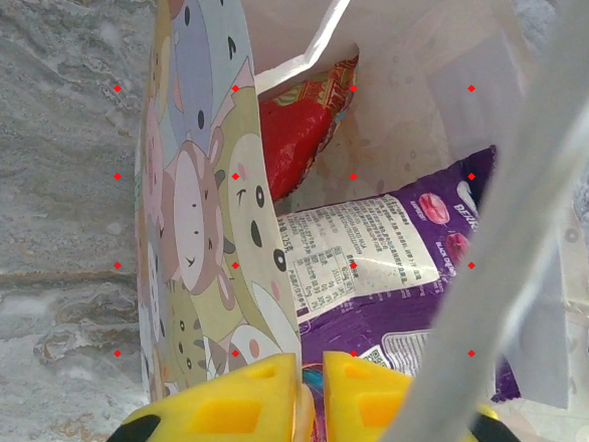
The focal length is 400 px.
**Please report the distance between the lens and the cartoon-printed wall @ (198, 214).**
14.0cm

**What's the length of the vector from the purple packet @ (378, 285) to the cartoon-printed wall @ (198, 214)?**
7.0cm

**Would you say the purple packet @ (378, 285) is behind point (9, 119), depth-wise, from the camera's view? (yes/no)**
no

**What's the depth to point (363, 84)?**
22.5cm

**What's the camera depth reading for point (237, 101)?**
11.1cm

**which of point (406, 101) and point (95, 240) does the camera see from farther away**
point (95, 240)

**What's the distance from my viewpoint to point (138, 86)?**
35.0cm

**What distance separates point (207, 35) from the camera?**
12.6cm

